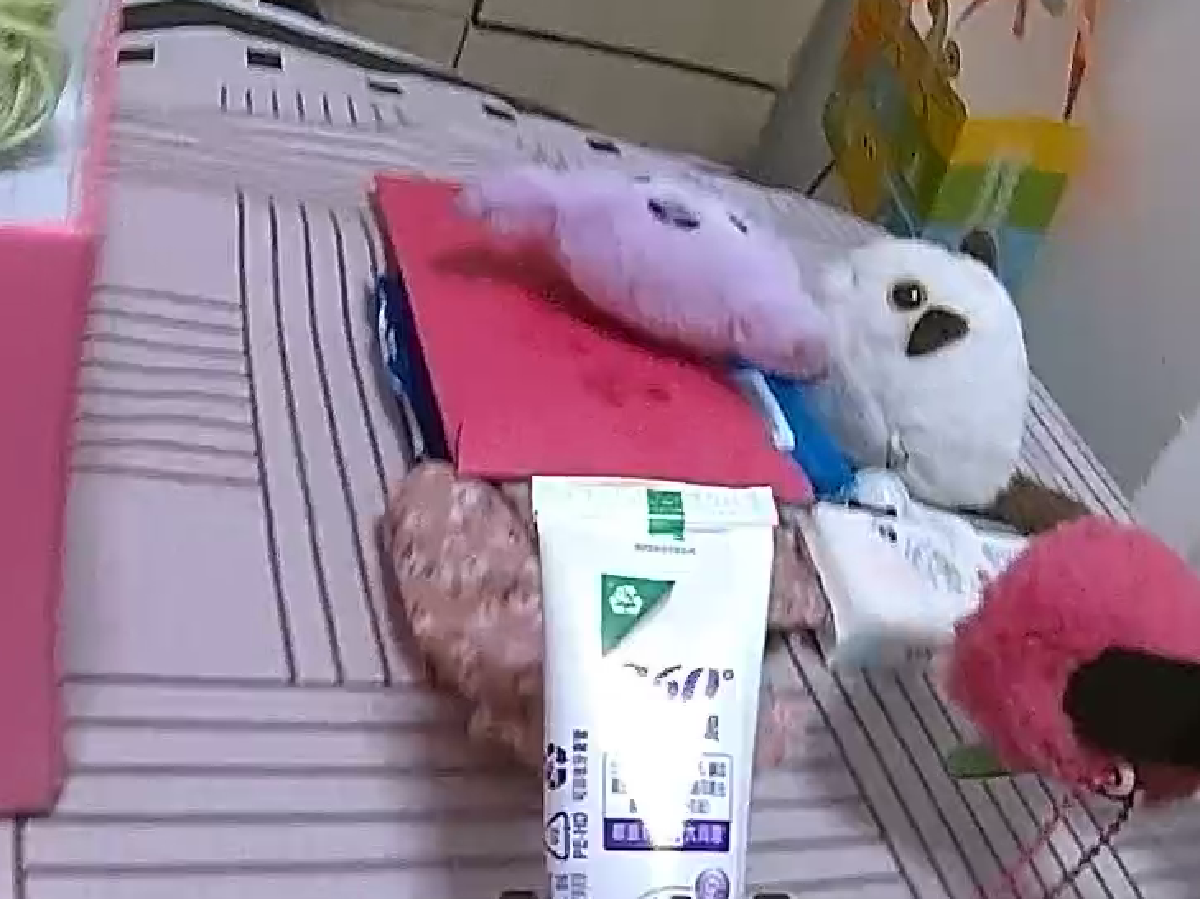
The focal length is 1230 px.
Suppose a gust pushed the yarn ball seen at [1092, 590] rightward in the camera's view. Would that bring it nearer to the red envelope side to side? No
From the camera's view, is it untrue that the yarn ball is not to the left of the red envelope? No
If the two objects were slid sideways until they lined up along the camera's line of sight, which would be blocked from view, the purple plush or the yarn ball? The purple plush
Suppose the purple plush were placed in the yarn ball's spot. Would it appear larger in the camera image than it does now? Yes
